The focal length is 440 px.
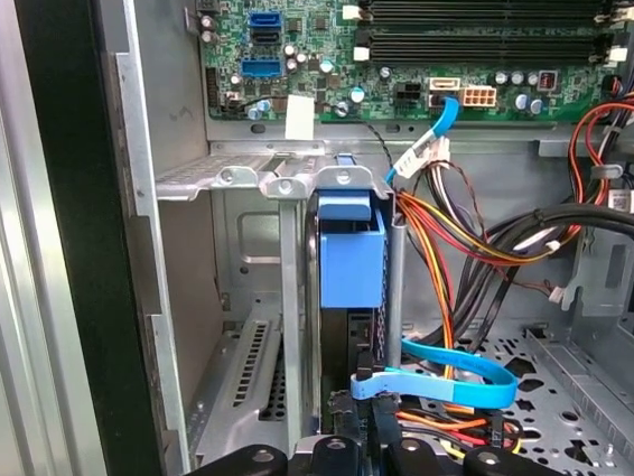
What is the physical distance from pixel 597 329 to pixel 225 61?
0.289 metres

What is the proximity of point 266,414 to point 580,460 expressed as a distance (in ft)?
0.500

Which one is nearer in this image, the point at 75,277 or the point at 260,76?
the point at 75,277

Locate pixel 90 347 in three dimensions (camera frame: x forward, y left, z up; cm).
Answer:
(13.9, 7.1, -3.4)

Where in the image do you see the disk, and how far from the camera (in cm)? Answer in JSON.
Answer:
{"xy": [351, 273], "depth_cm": 14.9}

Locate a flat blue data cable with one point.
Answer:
(483, 395)

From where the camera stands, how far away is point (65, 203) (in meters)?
0.127

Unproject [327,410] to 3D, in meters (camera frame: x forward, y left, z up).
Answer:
(0.167, -0.004, -0.066)

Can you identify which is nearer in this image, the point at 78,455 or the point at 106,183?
the point at 106,183

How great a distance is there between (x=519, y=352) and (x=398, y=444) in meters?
0.226

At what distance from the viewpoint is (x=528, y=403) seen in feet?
0.802

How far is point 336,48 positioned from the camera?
0.856ft

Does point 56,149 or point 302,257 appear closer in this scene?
point 56,149

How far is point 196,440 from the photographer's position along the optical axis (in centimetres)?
19.4

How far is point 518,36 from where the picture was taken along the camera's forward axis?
25.3 cm

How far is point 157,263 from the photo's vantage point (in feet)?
0.454

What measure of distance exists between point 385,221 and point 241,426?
4.72 inches

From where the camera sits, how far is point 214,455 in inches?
7.23

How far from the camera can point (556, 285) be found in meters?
0.311
